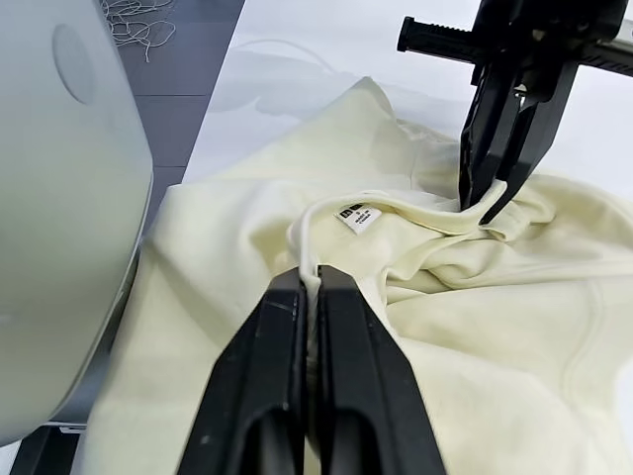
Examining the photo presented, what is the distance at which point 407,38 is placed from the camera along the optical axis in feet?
0.494

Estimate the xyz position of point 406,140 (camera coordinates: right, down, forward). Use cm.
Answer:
(5.9, -7.3, 19.3)

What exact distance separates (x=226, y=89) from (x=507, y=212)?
0.218 metres

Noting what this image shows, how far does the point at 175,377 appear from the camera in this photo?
4.39 inches

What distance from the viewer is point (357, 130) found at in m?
0.193

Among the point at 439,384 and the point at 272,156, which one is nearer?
the point at 439,384

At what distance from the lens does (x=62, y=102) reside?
3.06 inches

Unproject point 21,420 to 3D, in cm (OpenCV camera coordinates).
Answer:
(-8.0, 4.5, 8.0)

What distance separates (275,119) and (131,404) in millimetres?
193

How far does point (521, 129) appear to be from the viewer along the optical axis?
0.438 ft

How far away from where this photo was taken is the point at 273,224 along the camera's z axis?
4.85 inches

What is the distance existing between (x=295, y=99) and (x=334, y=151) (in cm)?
7.7

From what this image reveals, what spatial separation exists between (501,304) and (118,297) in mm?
150

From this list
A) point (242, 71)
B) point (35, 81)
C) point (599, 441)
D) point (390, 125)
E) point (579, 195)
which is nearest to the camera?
point (35, 81)

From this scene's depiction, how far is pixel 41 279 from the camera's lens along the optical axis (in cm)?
7.5

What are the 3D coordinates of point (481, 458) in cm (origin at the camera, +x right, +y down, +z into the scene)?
(5.3, 6.6, 9.7)

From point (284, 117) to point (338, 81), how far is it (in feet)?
0.211

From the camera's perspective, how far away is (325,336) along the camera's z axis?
0.211 feet

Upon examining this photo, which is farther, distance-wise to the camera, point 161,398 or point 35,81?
point 161,398

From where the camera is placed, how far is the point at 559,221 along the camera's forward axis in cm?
15.0

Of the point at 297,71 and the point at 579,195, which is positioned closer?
the point at 579,195

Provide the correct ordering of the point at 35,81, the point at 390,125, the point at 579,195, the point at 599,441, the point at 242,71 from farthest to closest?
the point at 242,71 → the point at 390,125 → the point at 579,195 → the point at 599,441 → the point at 35,81

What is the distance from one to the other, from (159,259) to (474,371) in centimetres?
13.1
